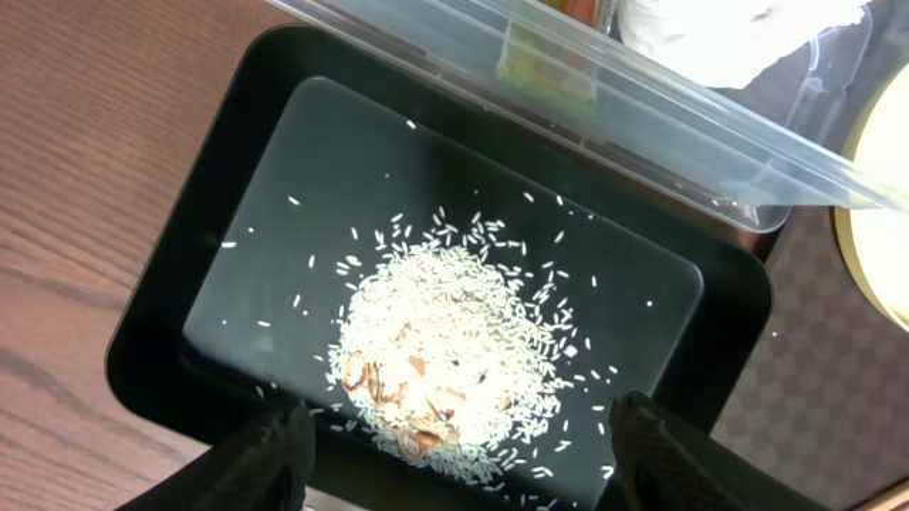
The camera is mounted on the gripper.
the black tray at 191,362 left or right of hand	Left.
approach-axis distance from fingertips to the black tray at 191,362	11.8 cm.
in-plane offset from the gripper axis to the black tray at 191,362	Left 13.8 cm / down 8.2 cm.
